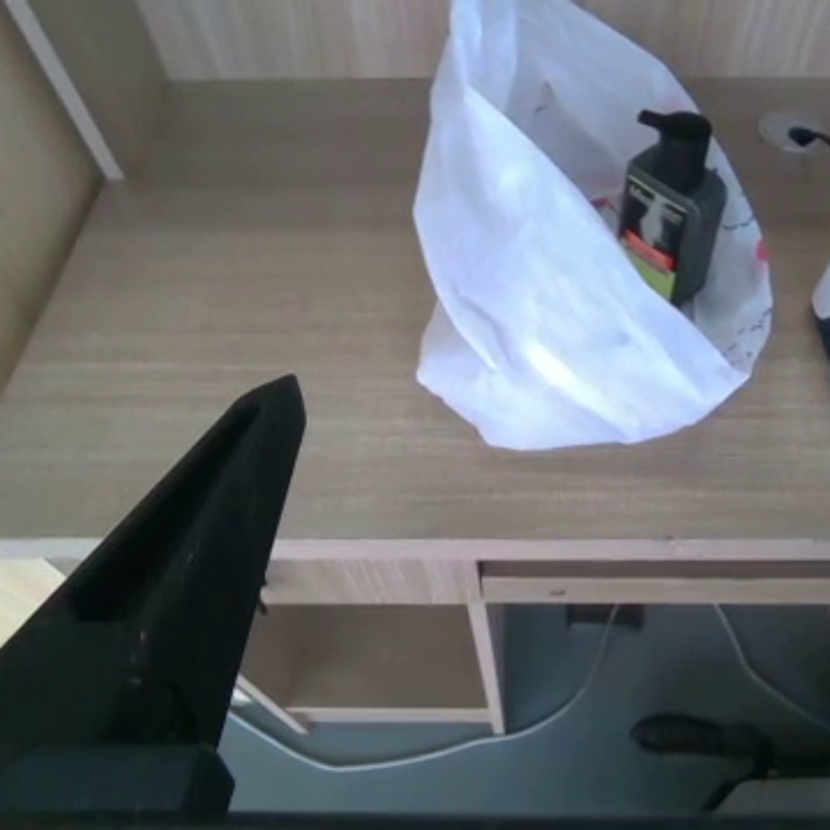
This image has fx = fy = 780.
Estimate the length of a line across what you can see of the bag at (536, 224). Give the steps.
Real size ≈ 22.1 cm
Edge pixels: (416, 228), (755, 218)
Size in the image = √((755 − 416)² + (228 − 218)²) = 339 px
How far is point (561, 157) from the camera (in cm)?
58.8
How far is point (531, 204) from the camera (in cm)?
40.8
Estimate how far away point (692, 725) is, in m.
1.012
